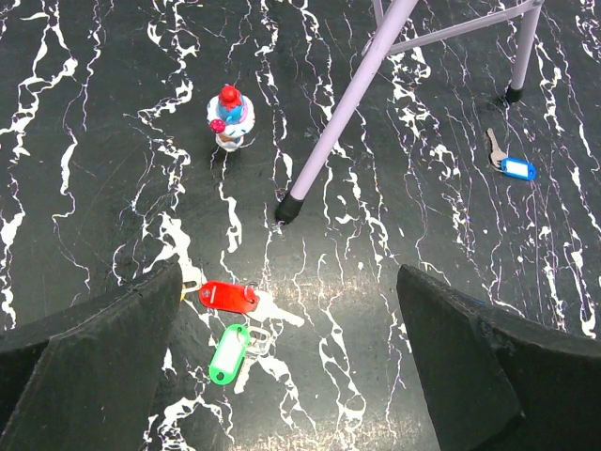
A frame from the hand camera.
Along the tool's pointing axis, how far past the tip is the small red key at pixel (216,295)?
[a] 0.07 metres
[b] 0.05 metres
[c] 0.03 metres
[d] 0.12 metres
[a] 0.07 metres
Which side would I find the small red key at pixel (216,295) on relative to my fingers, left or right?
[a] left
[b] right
[a] left
